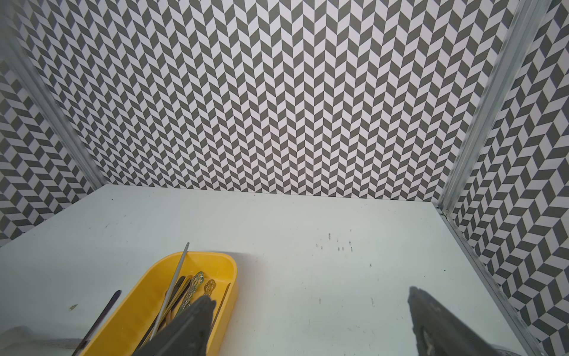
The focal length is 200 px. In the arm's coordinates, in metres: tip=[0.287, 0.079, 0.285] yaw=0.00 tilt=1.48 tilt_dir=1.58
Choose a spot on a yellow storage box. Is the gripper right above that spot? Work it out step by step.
Yellow storage box: pixel (132, 308)
Where the gripper would land: below the picture
Offset right in the picture ≈ -0.277 m
Offset up in the picture ≈ 0.122 m
Picture right, in the arm's axes = (cos(yaw), sin(yaw)) = (cos(0.00), sin(0.00)) = (1.000, 0.000)
Picture up, in the arm's axes = (-sin(yaw), cos(yaw)) = (0.000, 1.000)
Move = offset right · picture right + offset up · picture up = -0.277 · (1.000, 0.000) + 0.122 · (0.000, 1.000) = (-0.277, 0.122) m
Target = tip + move = (0.287, 0.079) + (-0.277, 0.122) = (0.010, 0.201) m
Distance to move = √((-0.277)² + 0.122²) = 0.303 m
Lined up (within 0.02 m)? 0.303 ≥ 0.02, so no
